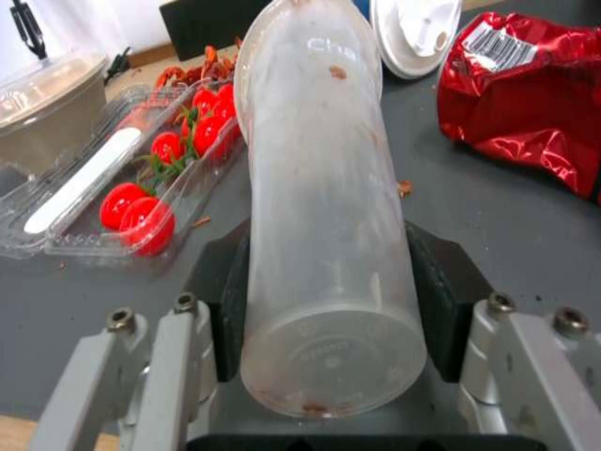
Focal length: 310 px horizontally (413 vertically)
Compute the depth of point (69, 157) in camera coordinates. 36.5 centimeters
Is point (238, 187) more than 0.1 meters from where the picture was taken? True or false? True
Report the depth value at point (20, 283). 24.2 centimeters
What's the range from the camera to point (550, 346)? 6.7 centimeters
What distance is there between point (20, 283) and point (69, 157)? 16.6 centimeters
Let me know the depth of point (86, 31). 74.3 centimeters
